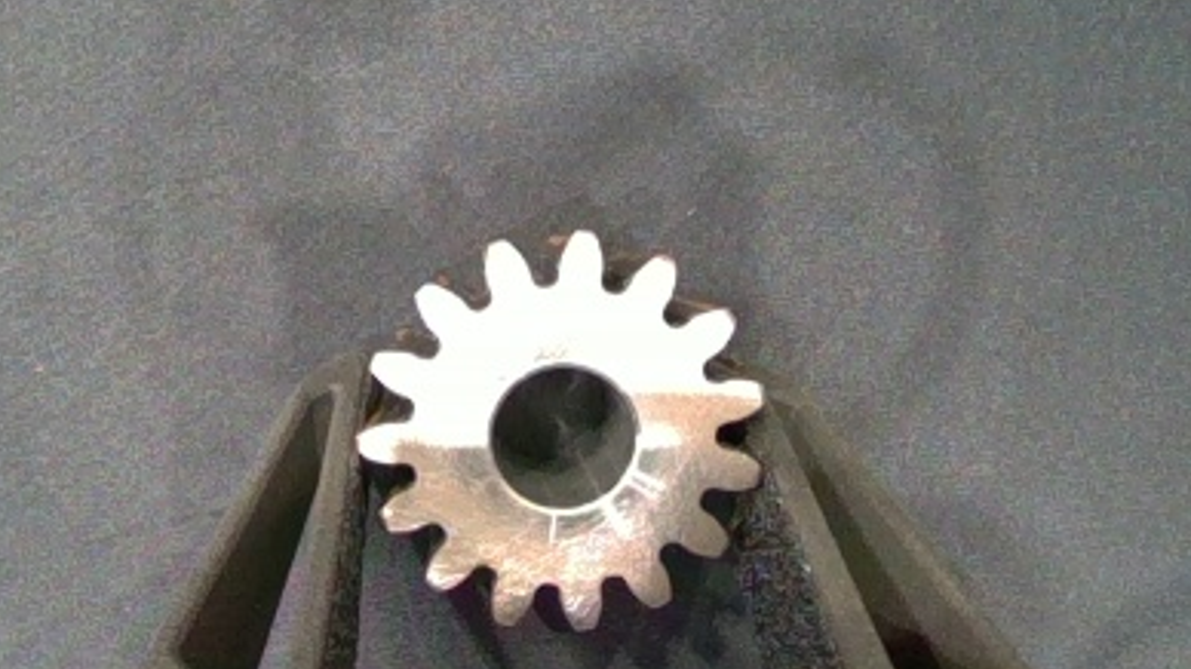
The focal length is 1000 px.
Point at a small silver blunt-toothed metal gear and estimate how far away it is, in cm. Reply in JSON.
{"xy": [621, 464], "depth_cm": 10.8}
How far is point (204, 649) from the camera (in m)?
0.082
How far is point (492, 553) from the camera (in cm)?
10.6
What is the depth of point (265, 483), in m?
0.099
